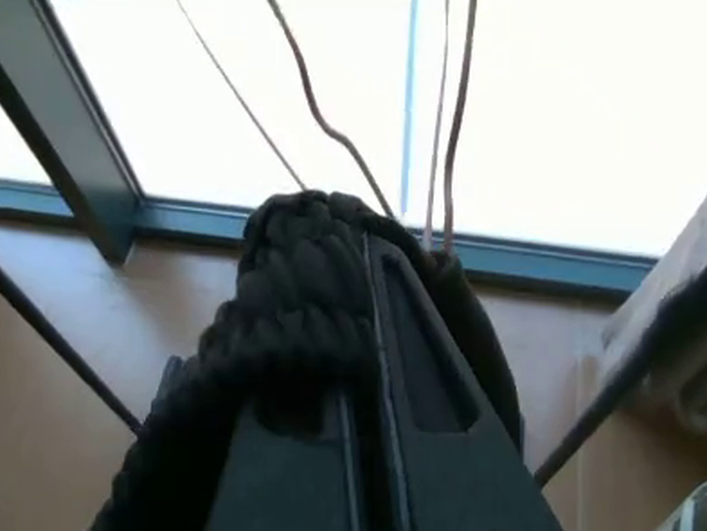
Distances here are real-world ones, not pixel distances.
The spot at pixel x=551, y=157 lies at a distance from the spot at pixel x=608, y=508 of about 2.4 ft.
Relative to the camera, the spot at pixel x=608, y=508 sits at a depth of 3.8 ft.
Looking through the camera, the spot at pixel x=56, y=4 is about 3.9 ft away.
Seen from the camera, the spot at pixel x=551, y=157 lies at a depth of 4.4 ft.
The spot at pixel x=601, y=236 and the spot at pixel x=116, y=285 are 4.0 ft apart.
